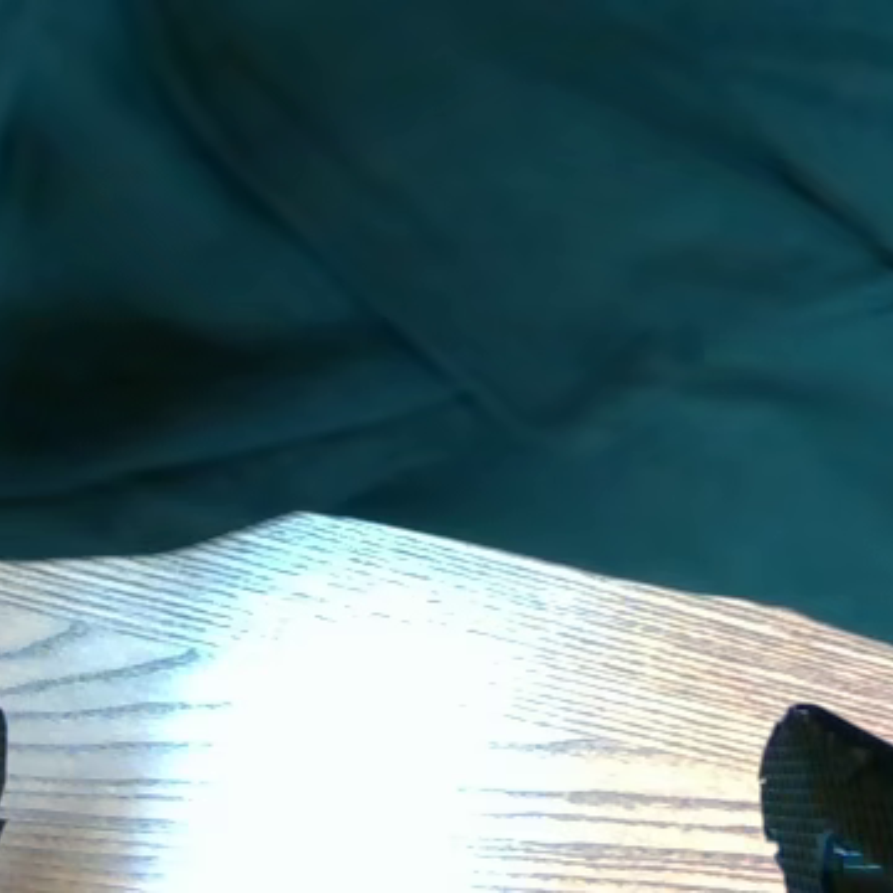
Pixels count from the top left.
Input: How far off is the smeared black cloth garment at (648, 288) from the fingertips in each gripper direction (cm)?
Output: Right by 6.4 centimeters / up by 2.1 centimeters / forward by 12.3 centimeters
